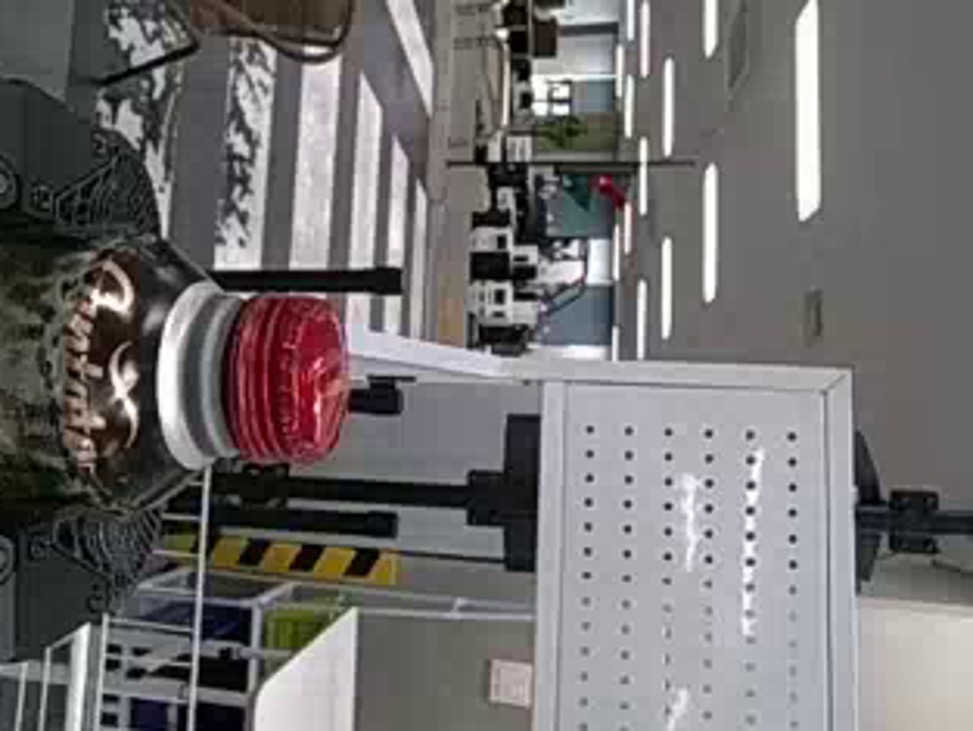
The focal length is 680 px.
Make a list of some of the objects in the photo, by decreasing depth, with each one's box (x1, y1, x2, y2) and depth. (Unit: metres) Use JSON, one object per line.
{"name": "black metal pole", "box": [211, 268, 404, 296], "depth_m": 1.740}
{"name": "black metal pole", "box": [348, 383, 404, 417], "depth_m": 1.689}

